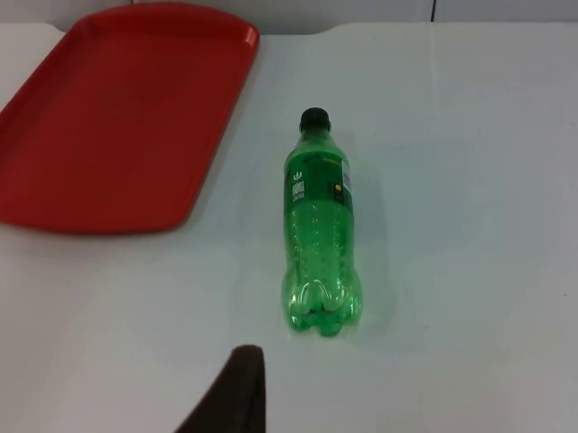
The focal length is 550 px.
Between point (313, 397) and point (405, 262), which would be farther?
point (405, 262)

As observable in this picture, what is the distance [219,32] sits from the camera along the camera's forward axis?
0.717 m

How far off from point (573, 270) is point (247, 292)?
0.893ft

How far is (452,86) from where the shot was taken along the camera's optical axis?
630 mm

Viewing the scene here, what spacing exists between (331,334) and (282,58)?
1.294 ft

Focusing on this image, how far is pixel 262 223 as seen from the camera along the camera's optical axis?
51.6 cm

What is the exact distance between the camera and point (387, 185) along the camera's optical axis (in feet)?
1.763

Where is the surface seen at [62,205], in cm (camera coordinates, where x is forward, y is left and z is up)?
(54.5, 22.1, 2.7)

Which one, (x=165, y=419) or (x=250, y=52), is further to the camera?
(x=250, y=52)

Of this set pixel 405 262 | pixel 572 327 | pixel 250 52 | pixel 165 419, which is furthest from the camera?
pixel 250 52

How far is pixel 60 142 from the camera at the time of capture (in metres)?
0.607

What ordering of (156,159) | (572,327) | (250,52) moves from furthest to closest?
(250,52), (156,159), (572,327)

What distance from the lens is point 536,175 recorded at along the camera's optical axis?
20.94 inches

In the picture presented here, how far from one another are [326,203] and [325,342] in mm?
111

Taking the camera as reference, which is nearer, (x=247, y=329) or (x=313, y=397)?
(x=313, y=397)

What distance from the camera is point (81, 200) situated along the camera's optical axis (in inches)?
21.53

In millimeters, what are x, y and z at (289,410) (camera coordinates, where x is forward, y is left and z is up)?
(399, -1, -129)

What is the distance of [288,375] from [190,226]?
0.179m

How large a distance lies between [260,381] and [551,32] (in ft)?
2.378

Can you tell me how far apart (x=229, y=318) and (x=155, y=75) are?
366mm

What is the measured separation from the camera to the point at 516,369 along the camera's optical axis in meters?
0.408

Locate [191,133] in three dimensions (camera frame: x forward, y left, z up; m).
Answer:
(0.604, 0.106, 0.109)

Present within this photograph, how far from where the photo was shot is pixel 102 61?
2.311 ft
